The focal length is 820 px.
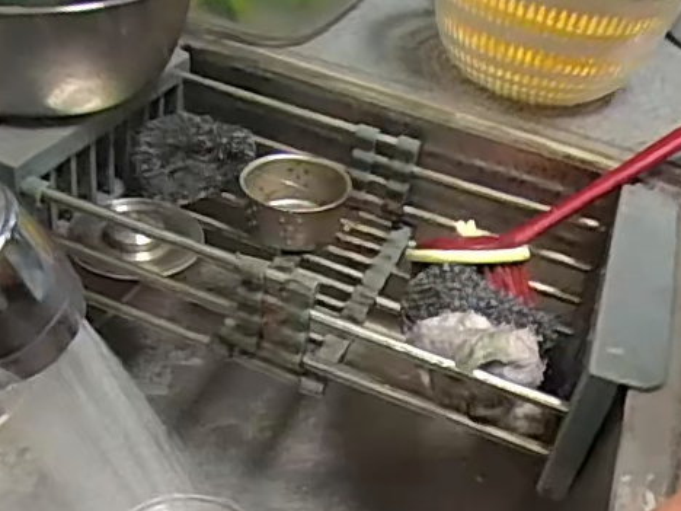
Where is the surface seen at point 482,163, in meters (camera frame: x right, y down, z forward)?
(0.100, -0.065, 0.584)

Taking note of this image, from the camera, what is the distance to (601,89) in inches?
23.24

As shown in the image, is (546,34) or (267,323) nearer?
(267,323)

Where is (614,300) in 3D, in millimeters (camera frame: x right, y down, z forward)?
(139, 23, 421)

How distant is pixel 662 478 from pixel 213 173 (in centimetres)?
35.4

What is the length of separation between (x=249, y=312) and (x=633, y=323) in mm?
196

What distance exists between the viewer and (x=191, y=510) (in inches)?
19.80

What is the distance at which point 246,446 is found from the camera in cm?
55.3

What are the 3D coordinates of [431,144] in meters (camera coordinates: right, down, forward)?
(0.064, -0.078, 0.583)

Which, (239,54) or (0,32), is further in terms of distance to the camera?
(239,54)

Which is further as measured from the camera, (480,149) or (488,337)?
(480,149)

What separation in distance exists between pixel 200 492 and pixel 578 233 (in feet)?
0.975

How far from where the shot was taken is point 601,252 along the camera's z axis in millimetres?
554

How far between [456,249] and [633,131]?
0.190 meters

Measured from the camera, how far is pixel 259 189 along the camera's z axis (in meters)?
0.577

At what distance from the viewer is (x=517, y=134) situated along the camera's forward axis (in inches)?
22.09

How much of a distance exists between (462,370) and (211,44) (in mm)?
334

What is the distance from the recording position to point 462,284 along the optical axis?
472mm

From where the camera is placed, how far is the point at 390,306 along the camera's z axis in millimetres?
519

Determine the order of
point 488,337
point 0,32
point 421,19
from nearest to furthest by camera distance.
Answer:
point 488,337, point 0,32, point 421,19

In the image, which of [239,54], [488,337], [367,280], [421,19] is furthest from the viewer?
[421,19]

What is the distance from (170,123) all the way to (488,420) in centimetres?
29.4

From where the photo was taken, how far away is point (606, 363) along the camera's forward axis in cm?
38.7
